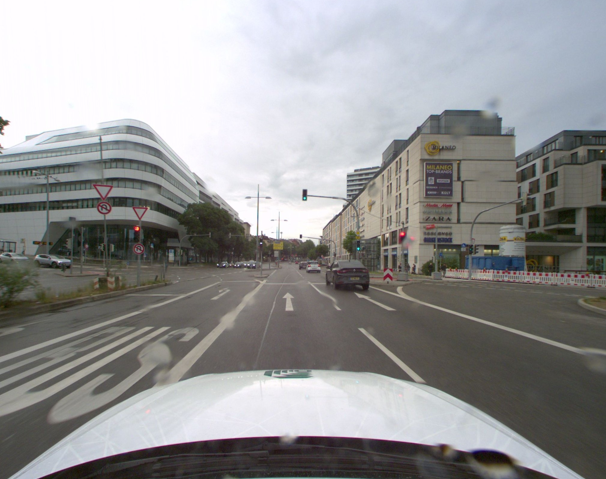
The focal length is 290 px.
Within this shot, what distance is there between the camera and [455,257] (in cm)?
3810

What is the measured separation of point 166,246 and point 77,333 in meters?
74.4

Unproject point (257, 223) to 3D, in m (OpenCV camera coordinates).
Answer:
(-7.94, -2.66, 49.47)

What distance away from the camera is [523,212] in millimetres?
57538

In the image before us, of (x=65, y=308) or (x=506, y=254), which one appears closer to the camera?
(x=65, y=308)

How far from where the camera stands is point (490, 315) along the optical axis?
8.29 meters

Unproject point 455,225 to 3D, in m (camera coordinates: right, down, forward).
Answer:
(22.96, -1.86, 46.15)

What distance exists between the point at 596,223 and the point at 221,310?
61.1 m

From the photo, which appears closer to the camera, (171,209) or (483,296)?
(483,296)

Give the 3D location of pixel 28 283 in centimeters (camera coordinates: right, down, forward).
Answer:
(-851, 135, 838)

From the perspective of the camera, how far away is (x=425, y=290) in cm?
1465

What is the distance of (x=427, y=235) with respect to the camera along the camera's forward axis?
150ft

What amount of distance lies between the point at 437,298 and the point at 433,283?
8341 millimetres

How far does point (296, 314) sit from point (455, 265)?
115 ft

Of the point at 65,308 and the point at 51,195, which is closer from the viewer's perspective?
the point at 65,308

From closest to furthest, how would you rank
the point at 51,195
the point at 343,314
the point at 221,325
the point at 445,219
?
the point at 221,325 → the point at 343,314 → the point at 445,219 → the point at 51,195

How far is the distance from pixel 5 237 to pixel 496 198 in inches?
3810

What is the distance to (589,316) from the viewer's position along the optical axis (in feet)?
26.4

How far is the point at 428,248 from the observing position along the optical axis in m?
45.8

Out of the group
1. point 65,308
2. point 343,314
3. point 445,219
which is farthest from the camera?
point 445,219

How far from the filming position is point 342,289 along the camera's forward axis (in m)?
14.9

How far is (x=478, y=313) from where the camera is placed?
28.2 ft

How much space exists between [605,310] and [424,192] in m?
40.2
